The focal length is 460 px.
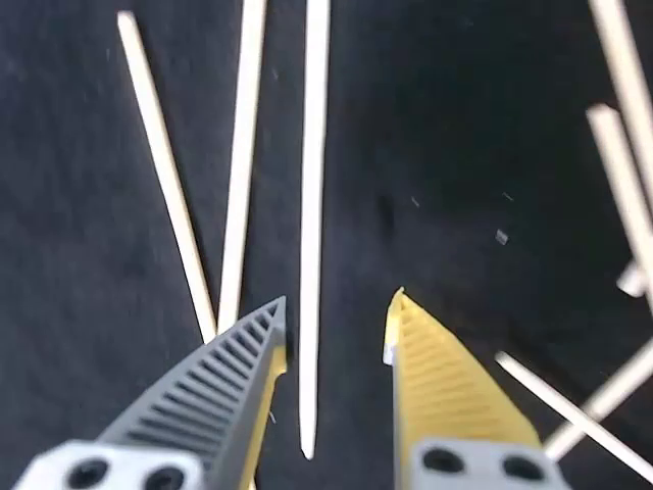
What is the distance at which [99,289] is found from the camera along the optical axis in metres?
0.17

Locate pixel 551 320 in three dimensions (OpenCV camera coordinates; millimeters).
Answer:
(85, 29, 168)

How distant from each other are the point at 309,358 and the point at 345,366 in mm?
14

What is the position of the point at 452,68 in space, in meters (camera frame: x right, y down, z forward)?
(0.040, -0.050, 0.137)

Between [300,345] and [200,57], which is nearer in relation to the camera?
[200,57]

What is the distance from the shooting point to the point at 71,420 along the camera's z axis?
0.632 ft

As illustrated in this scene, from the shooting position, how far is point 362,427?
7.47 inches

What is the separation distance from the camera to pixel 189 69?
5.49 inches

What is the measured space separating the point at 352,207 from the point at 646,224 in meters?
0.10

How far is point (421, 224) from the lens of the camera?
0.15 m

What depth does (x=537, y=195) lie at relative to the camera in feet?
0.49

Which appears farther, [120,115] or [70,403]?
[70,403]

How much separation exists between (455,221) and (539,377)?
0.244ft

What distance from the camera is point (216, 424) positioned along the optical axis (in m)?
0.09

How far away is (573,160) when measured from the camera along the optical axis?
0.15 metres

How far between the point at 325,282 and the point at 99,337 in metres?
0.09

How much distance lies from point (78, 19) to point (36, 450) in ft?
0.58

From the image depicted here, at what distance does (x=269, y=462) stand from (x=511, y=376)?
106 millimetres

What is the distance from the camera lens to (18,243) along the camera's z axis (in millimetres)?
162

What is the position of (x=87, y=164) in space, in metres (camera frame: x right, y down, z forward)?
(-0.074, -0.024, 0.151)
